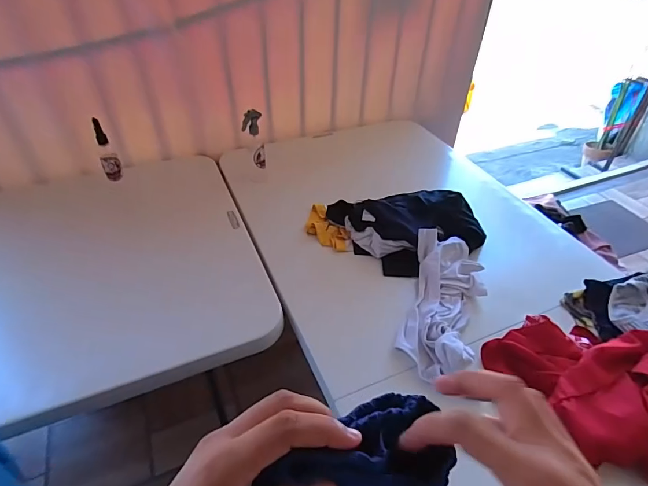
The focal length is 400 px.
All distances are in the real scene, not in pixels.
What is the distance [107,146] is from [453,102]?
47.89 inches

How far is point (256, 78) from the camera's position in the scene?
1.23 meters

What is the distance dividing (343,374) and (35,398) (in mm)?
1494

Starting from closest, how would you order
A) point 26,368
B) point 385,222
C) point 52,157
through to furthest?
point 385,222 < point 52,157 < point 26,368

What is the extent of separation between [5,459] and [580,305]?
3.402ft

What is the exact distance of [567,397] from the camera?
24.45 inches

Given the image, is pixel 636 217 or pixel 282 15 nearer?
pixel 282 15

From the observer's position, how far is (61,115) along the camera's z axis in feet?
3.44

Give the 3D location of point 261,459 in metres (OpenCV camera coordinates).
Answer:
(-0.032, 0.112, 0.206)

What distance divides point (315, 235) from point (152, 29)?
677mm

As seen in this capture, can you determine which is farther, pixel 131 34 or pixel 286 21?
pixel 286 21

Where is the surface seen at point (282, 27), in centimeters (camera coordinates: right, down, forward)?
(-12.1, -63.0, 116.3)

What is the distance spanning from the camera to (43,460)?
1222 mm

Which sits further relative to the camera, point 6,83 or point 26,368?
point 26,368

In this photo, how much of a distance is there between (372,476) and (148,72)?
1148 millimetres

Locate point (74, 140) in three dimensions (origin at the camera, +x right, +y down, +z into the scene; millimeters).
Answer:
(-693, -285, 1104)

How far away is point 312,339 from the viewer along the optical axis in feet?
2.99

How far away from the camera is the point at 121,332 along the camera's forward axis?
182.7cm

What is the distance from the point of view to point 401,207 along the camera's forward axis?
96.5cm

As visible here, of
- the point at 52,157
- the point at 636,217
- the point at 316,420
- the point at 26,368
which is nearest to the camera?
the point at 316,420

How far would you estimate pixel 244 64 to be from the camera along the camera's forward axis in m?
1.19

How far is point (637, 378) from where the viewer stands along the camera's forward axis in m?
0.62

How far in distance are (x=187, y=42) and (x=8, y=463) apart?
1.00 metres
